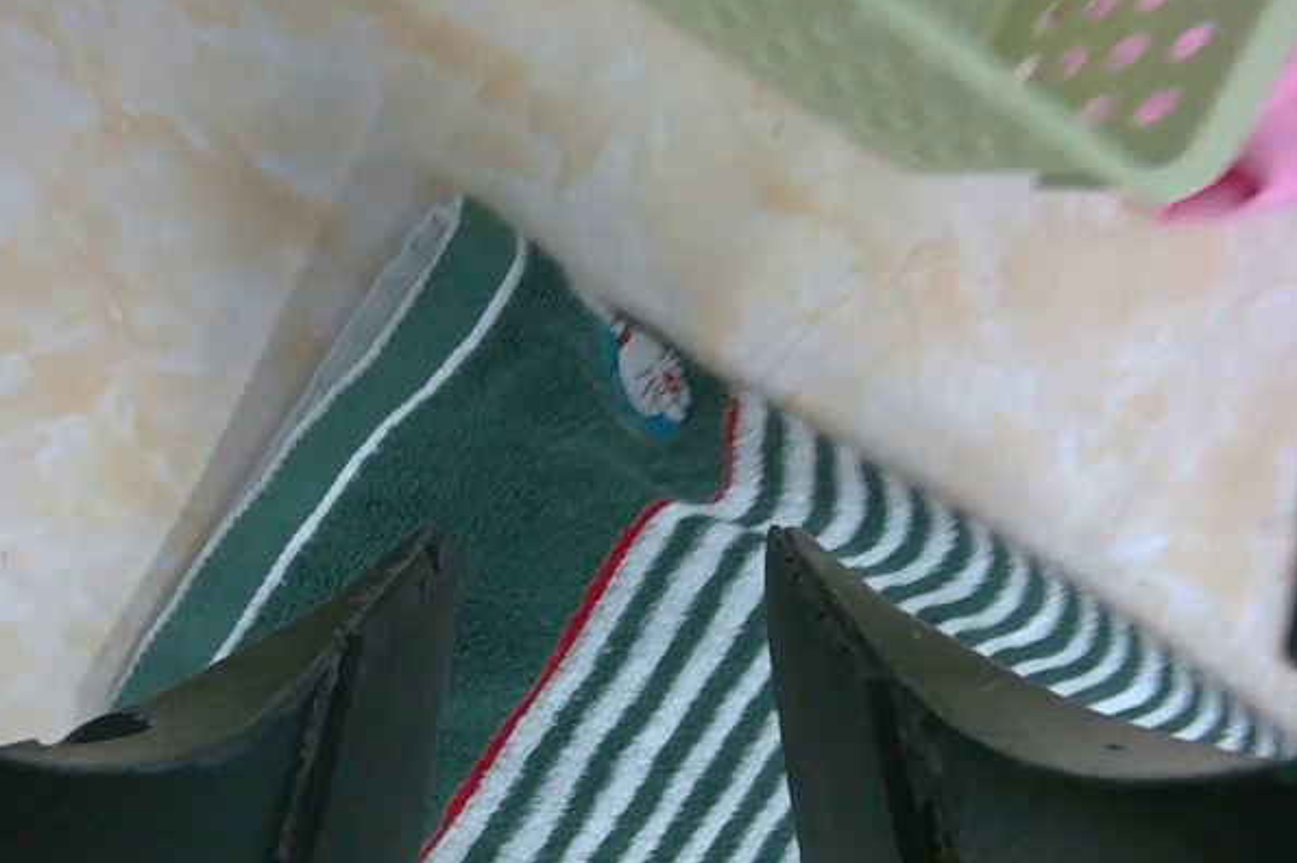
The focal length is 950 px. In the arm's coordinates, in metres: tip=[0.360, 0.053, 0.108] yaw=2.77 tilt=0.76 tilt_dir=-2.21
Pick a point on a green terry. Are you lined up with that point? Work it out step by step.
Green terry: pixel (506, 419)
Going straight down, the gripper lands at: (526, 462)
Gap right in the image ≈ -0.005 m
Gap up in the image ≈ 0.011 m
Image right, in the arm's axes = (cos(yaw), sin(yaw)) = (cos(2.77), sin(2.77)) = (-0.932, 0.363)
Image up, in the arm's axes = (-sin(yaw), cos(yaw)) = (-0.363, -0.932)
Move = gap right * image right + gap up * image up = -0.005 * (-0.932, 0.363) + 0.011 * (-0.363, -0.932) = (0.001, -0.012) m
Goal = tip + move = (0.360, 0.053) + (0.001, -0.012) = (0.361, 0.041) m
Distance to move = sqrt(0.001^2 + (-0.012)^2) = 0.012 m
Lined up (within 0.02 m)? 0.012 < 0.02, so yes
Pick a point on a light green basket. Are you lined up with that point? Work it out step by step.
Light green basket: pixel (1058, 42)
Going straight down, the gripper lands at: (526, 462)
Gap right in the image ≈ 0.127 m
Gap up in the image ≈ 0.101 m
Image right, in the arm's axes = (cos(yaw), sin(yaw)) = (cos(2.77), sin(2.77)) = (-0.932, 0.363)
Image up, in the arm's axes = (-sin(yaw), cos(yaw)) = (-0.363, -0.932)
Move = gap right * image right + gap up * image up = 0.127 * (-0.932, 0.363) + 0.101 * (-0.363, -0.932) = (-0.155, -0.048) m
Goal = tip + move = (0.360, 0.053) + (-0.155, -0.048) = (0.205, 0.005) m
Distance to move = sqrt((-0.155)^2 + (-0.048)^2) = 0.162 m
Lined up (within 0.02 m)? 0.162 >= 0.02, so no
